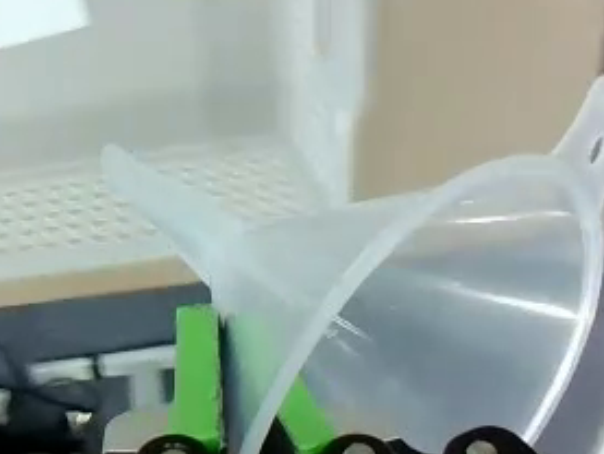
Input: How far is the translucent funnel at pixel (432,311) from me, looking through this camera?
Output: 18.0 centimeters
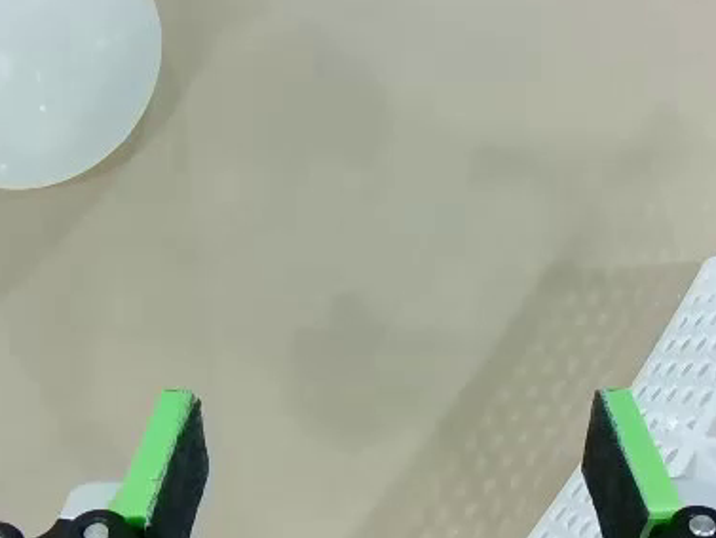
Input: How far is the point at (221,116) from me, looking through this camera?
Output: 25.8 centimeters
